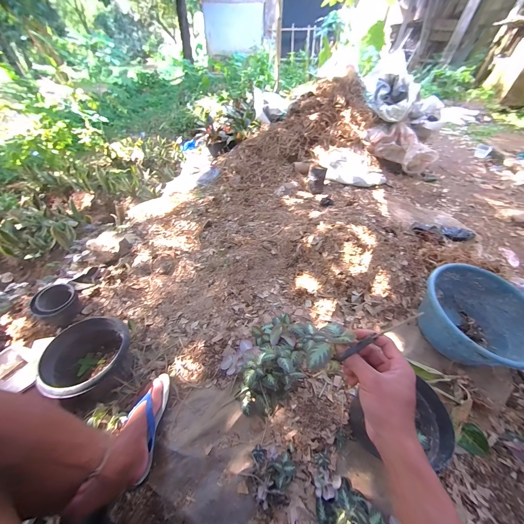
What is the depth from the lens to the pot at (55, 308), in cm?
96.8
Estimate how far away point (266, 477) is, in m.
0.549
